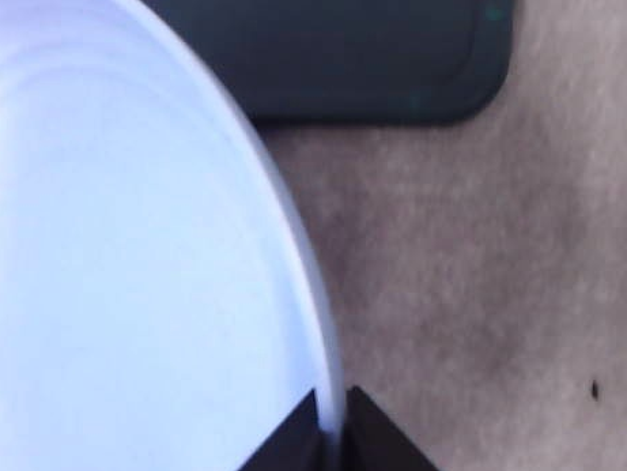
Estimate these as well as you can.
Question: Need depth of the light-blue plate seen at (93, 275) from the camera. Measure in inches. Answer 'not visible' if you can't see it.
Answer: 6.7 inches

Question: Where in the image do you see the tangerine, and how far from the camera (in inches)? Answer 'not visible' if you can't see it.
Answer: not visible

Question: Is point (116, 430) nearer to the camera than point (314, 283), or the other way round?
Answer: point (314, 283)

